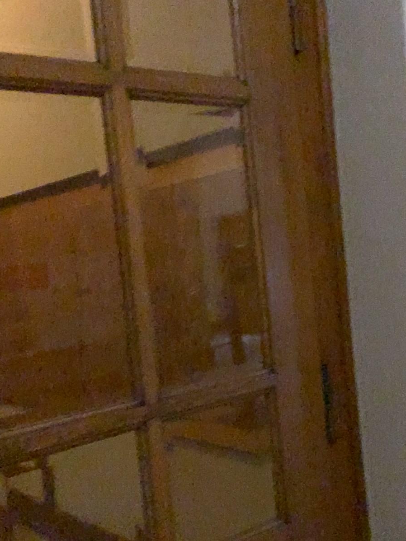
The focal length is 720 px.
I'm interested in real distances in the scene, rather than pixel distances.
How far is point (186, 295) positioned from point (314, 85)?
5.07 feet

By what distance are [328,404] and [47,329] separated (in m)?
2.89

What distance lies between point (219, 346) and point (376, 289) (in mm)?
1358

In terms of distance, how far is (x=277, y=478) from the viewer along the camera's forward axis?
1.77 meters

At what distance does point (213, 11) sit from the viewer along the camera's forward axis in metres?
3.04

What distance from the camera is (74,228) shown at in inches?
162

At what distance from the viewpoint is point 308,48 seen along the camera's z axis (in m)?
1.90

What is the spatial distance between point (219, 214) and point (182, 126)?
1.78 feet

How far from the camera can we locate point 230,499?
320 centimetres

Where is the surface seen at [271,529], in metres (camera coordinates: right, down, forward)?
(0.17, 0.64, 1.75)

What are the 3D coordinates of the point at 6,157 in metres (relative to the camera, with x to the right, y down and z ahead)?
(-1.28, -0.74, 4.83)

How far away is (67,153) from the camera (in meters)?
4.28

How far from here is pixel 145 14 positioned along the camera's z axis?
11.1 feet

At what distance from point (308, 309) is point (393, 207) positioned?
0.33 meters

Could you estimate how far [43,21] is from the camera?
4256 millimetres

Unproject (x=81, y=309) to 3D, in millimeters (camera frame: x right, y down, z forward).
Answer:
(-690, 223, 4134)

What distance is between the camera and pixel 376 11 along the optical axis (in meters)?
1.77
